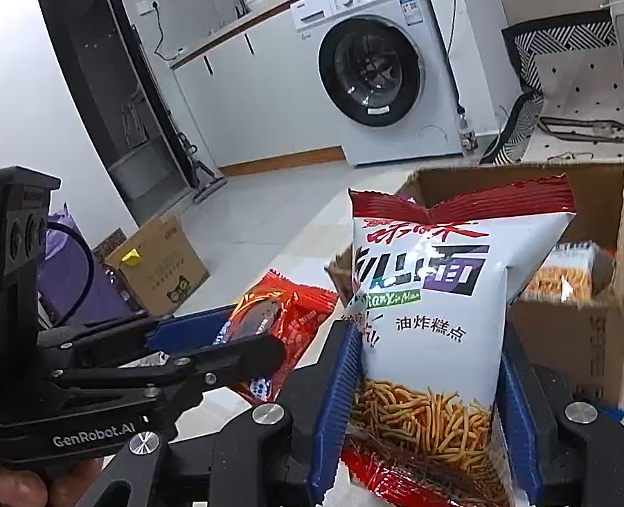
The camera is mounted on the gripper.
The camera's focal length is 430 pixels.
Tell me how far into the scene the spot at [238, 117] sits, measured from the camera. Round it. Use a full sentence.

From the lens, the spot at [238, 117] is about 2.78 metres away.

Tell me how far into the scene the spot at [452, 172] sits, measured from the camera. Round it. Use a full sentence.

From the lens, the spot at [452, 172] is about 0.40 metres away.

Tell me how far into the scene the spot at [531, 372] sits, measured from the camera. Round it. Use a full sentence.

From the lens, the spot at [531, 372] is about 0.08 metres away.

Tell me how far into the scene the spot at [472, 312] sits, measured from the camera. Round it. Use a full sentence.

From the lens, the spot at [472, 312] is about 0.10 metres away.

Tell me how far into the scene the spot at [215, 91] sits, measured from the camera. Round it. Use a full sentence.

From the lens, the spot at [215, 91] is about 2.76 metres away.

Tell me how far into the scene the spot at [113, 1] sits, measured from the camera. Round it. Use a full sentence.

From the lens, the spot at [113, 1] is about 2.57 metres away.

